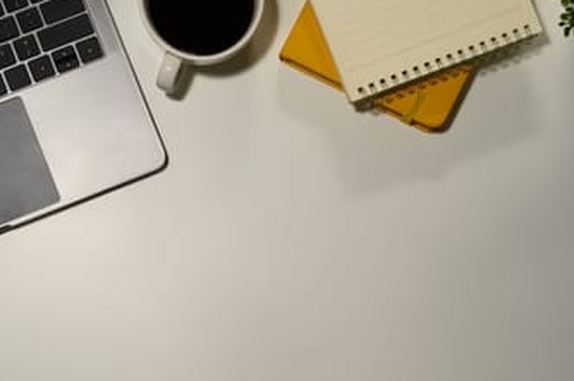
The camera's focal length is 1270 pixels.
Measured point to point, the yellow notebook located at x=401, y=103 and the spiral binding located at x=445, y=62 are 4.5 cm apart.
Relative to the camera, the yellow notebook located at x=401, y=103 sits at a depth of 92.1 cm.
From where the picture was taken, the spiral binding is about 89.8 cm away.
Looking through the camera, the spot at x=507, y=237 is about 93.7 cm away.
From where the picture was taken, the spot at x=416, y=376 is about 94.4 cm away.
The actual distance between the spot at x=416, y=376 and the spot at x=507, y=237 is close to 12.3 cm.
